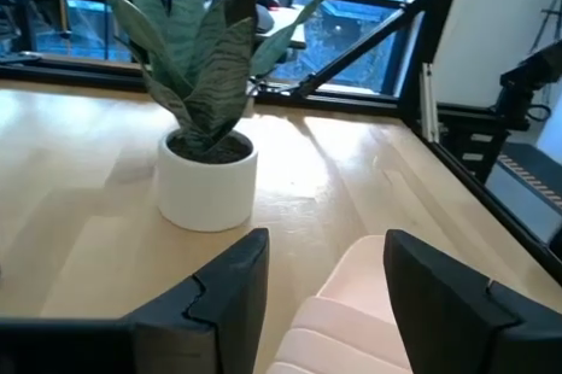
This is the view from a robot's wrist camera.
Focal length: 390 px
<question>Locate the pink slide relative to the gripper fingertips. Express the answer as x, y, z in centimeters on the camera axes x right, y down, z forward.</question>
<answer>2.6, 10.3, 16.7</answer>
